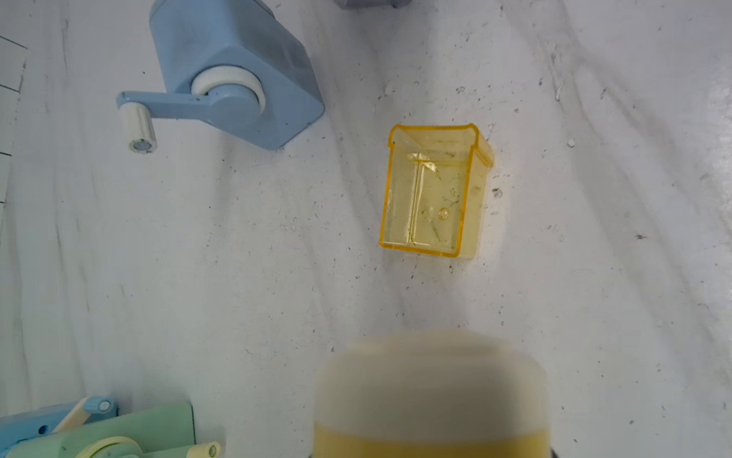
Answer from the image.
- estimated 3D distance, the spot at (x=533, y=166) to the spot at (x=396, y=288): 0.09 metres
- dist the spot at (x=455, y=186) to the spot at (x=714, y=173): 0.11 metres
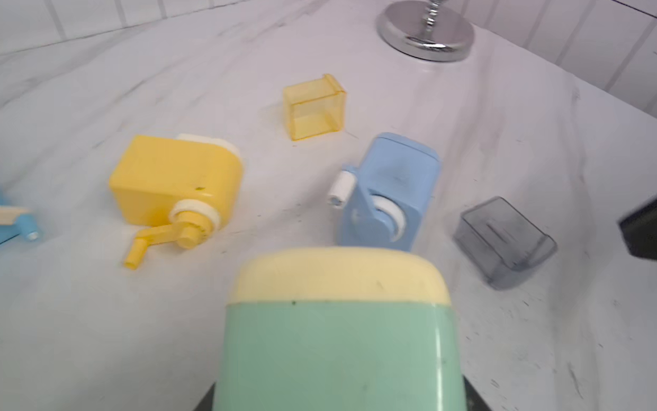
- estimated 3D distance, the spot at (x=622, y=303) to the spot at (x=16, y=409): 0.42 metres
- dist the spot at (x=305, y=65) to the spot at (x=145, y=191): 0.27 metres
